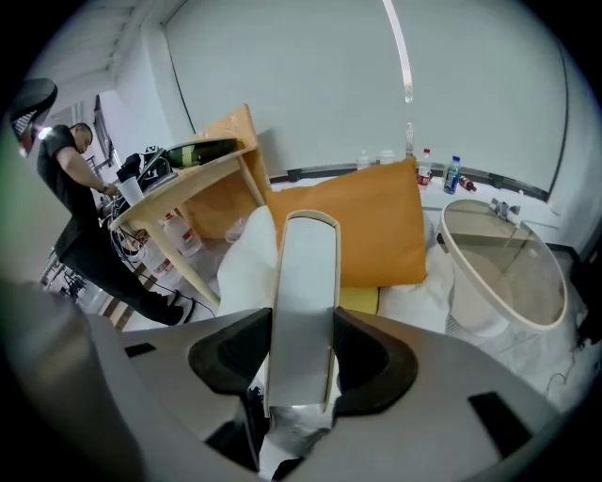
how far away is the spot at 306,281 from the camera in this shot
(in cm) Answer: 9.8 cm
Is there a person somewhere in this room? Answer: Yes, on the left
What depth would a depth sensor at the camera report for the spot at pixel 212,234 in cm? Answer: 149.3 cm
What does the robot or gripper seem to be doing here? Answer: Holding a pale, box-like object
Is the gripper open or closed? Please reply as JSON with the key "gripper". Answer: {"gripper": "closed"}
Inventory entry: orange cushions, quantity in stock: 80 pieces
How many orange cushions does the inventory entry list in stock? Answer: 80 pieces
